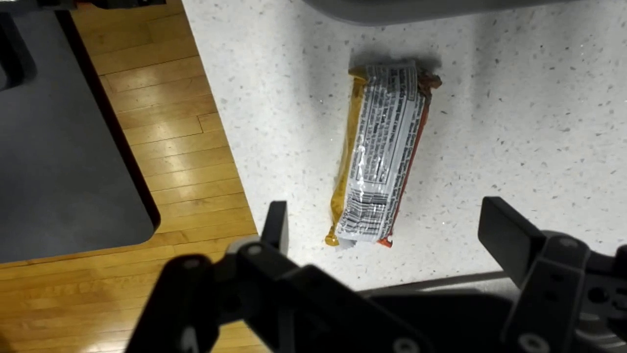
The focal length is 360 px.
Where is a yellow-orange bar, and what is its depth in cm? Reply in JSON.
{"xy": [379, 157], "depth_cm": 20.3}
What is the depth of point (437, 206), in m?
0.245
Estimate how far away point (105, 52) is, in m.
1.077
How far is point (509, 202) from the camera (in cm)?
24.2
